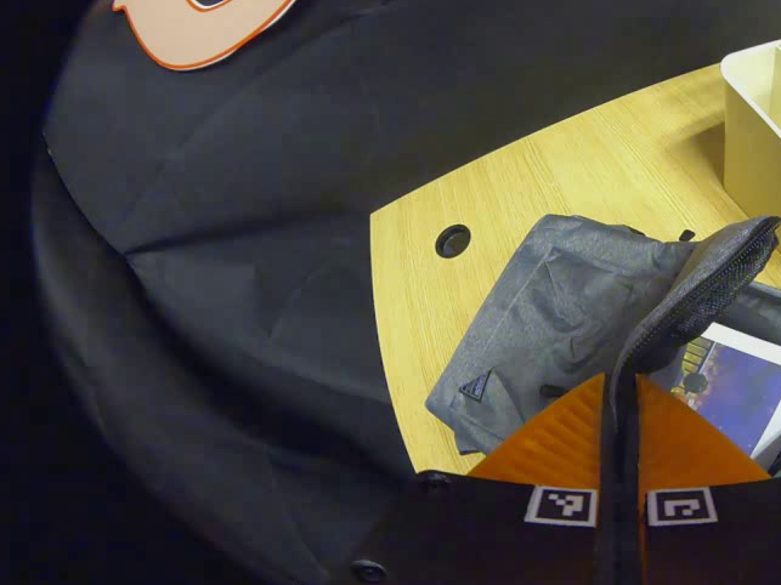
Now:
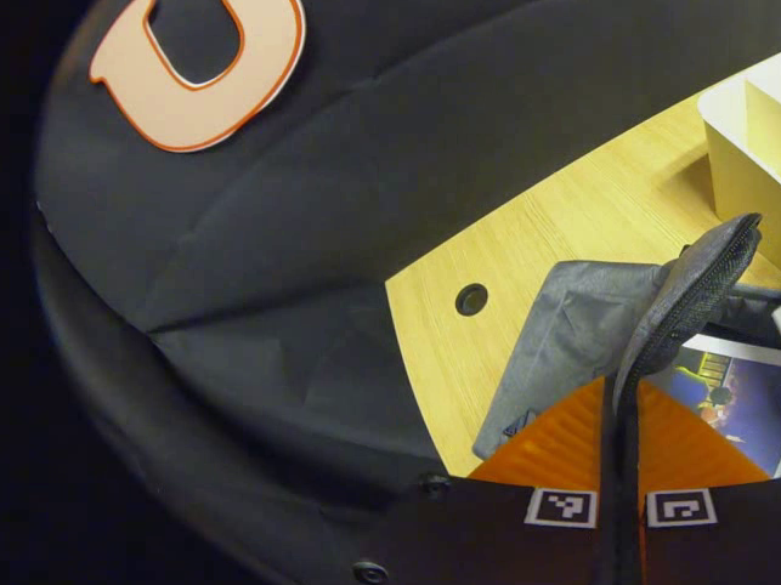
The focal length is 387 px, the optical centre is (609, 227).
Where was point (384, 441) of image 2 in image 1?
[342, 382]
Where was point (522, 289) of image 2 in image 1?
[506, 237]
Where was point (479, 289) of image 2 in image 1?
[462, 231]
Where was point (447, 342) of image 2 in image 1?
[421, 284]
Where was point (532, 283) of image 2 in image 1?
[517, 232]
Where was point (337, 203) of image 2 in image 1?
[329, 130]
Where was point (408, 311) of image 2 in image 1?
[388, 247]
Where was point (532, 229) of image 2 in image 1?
[527, 176]
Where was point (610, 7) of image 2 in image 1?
out of view
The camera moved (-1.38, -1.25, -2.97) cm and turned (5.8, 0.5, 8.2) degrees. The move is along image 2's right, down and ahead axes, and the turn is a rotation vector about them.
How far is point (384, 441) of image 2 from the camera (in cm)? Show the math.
Match in image 1: (342, 382)
Lens distortion: too large to triangulate
Depth: about 51.9 cm
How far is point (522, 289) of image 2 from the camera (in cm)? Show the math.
Match in image 1: (506, 237)
Lens distortion: too large to triangulate
Depth: about 53.6 cm
